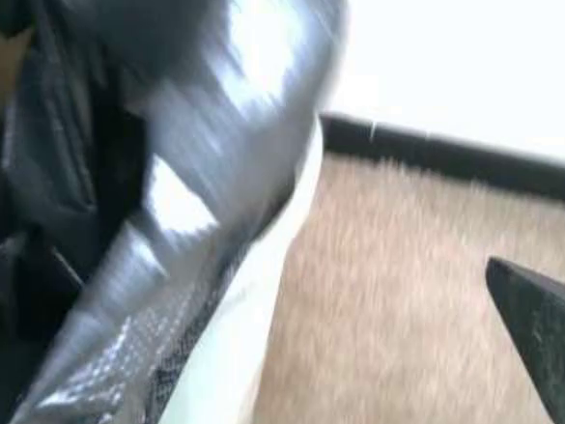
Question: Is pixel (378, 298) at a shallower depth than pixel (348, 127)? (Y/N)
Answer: Y

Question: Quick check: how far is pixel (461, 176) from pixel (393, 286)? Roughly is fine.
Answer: 22 centimeters

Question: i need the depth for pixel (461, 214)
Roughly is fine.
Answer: 71 centimeters

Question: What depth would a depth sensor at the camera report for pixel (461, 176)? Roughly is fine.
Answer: 76 centimeters

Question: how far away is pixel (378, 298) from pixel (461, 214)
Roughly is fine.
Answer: 19 centimeters

